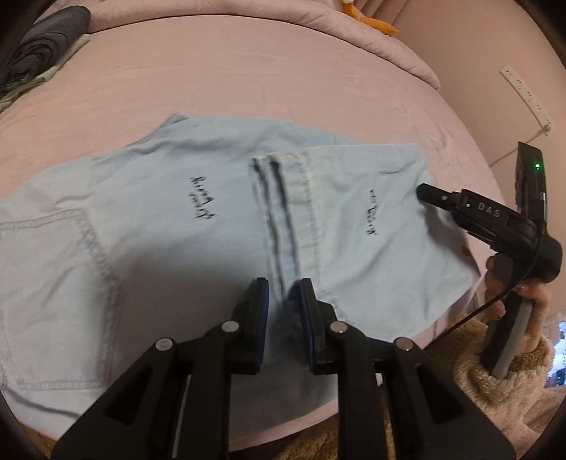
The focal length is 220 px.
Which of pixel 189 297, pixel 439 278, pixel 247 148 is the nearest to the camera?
pixel 189 297

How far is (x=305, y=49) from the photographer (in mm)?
296

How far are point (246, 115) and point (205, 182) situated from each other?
85mm

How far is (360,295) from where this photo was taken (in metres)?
0.133

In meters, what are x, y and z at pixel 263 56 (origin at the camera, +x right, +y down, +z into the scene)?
(-0.029, -0.249, 0.236)

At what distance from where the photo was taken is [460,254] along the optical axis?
0.198 m

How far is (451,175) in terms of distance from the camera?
0.281m

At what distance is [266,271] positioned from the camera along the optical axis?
0.401 feet

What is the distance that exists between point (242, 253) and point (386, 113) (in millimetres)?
307

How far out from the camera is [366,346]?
0.064 m

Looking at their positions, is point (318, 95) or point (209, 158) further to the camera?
point (318, 95)

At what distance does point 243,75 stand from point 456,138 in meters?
0.535

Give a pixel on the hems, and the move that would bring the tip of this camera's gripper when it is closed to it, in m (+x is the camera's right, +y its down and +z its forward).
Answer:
(283, 184), offset (0.000, -0.064, 0.002)

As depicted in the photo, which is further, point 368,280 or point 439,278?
point 439,278

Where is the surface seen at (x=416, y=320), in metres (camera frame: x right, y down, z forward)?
(0.105, 0.071, 0.139)

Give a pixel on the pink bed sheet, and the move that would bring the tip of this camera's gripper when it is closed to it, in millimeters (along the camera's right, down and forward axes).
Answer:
(247, 88), offset (-37, -184, 59)

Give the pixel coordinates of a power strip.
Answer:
[527,95]

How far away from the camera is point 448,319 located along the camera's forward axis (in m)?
0.166

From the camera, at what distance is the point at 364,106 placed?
0.839 feet

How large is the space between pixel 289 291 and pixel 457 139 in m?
0.612
